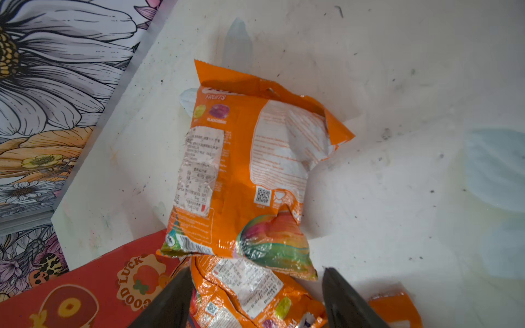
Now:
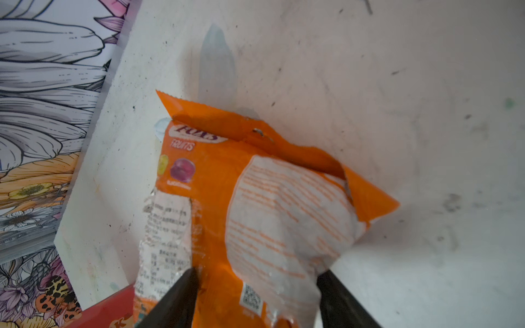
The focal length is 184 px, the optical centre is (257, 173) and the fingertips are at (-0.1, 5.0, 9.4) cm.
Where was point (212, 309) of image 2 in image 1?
[232, 208]
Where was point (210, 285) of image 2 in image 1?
[230, 194]
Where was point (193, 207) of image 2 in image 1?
[225, 136]
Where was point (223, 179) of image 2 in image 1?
[249, 114]
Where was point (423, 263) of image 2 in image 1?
[371, 177]
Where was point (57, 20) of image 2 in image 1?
[105, 5]
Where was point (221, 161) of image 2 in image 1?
[247, 104]
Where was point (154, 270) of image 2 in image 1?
[188, 183]
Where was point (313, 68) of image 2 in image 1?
[306, 50]
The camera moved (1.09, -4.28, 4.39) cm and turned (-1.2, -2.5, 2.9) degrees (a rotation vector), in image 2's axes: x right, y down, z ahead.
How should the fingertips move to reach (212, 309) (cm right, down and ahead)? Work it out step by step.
In image 1: (232, 208)
Lens distortion: small
Without the rotation = (232, 208) rotated by (1.2, 2.5, -2.9) degrees = (242, 205)
Parallax in y = 205 − 309 = -104 px
Pixels from centre = 205 − 173 = 32 px
Depth = (focal length × move down − pixels from centre × move ahead) / parallax = (184 × (-4.28) − 32 × 4.39) / (-104) = (-787.52 − 140.48) / (-104) = -928 / (-104) = 8.9 cm
Right of the camera ≈ -2.2 cm
Down from the camera ≈ 6.1 cm
Offset = (right, down, depth) − fingertips = (-2.2, 6.1, 8.9) − (-0.1, 5.0, 9.4) = (-2.1, 1.1, -0.5) cm
Would the fingertips close on that exact spot? maybe
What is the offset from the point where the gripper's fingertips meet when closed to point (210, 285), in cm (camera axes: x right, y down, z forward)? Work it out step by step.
In image 1: (230, 194)
Lens distortion: small
Without the rotation = (230, 194) rotated by (1.2, 2.5, -2.9) degrees = (239, 191)
Parallax in y = 191 − 285 = -94 px
Pixels from centre = 191 − 173 = 18 px
Depth = (focal length × move down − pixels from centre × move ahead) / parallax = (184 × (-4.28) − 18 × 4.39) / (-94) = (-787.52 − 79.02) / (-94) = -866.54 / (-94) = 9.2 cm
Right of the camera ≈ -2.3 cm
Down from the camera ≈ 5.2 cm
Offset = (right, down, depth) − fingertips = (-2.3, 5.2, 9.2) − (-0.1, 5.0, 9.4) = (-2.2, 0.2, -0.2) cm
Would the fingertips close on that exact spot? maybe
